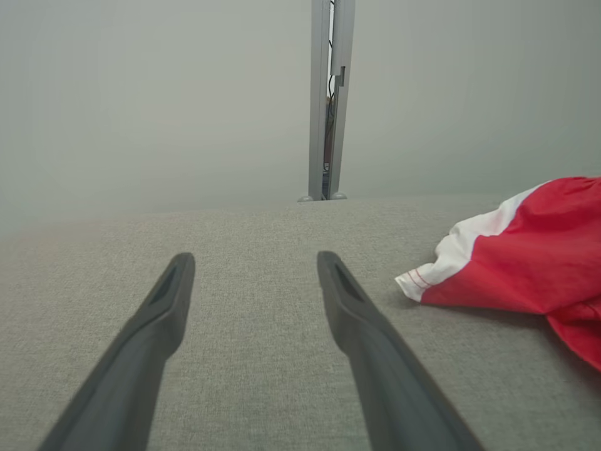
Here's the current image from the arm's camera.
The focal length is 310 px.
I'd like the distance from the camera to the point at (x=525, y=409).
approx. 17 centimeters

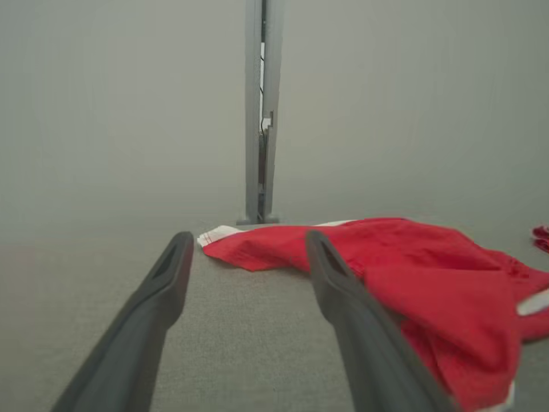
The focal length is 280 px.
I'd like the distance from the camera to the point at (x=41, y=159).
approx. 57 centimeters

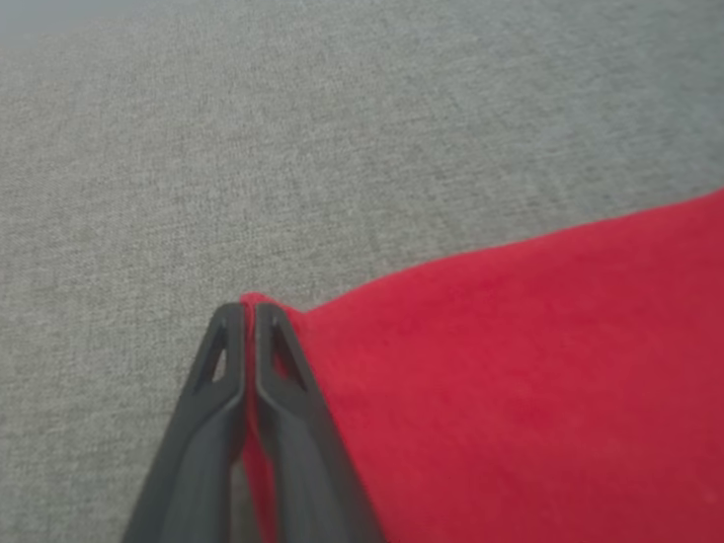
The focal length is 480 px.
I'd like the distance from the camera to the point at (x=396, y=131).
approx. 15 centimeters

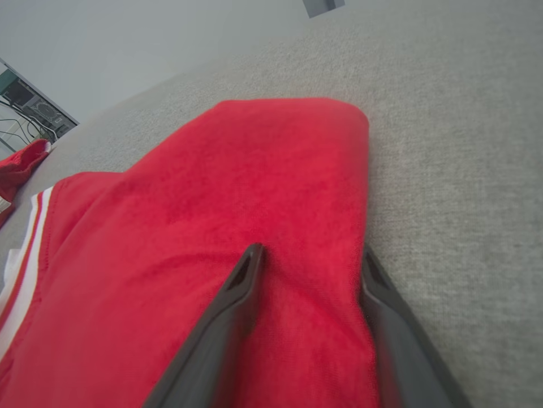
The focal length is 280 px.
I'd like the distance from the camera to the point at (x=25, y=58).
approx. 88 centimeters

